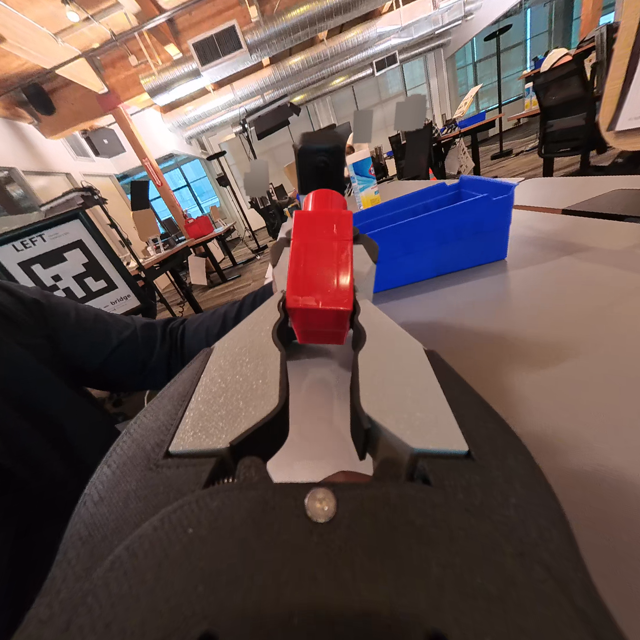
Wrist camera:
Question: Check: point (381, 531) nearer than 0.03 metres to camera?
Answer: No.

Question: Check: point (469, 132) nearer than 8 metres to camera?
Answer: Yes.

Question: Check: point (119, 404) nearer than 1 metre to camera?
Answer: No.

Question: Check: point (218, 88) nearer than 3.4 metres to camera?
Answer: No.

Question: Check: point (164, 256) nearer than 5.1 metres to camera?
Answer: Yes.

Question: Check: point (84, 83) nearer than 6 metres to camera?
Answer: Yes.

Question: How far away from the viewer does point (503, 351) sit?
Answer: 0.25 metres.

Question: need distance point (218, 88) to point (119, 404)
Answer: 5.63 metres.

